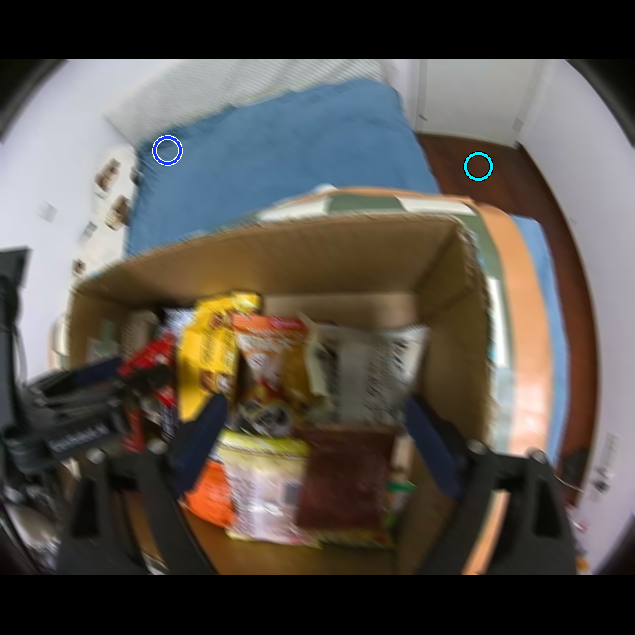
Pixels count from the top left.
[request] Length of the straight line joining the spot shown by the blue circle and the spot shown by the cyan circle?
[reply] The distance is about 188.2 centimeters.
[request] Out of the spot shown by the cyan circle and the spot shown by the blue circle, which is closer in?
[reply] The closer one is the spot shown by the blue circle.
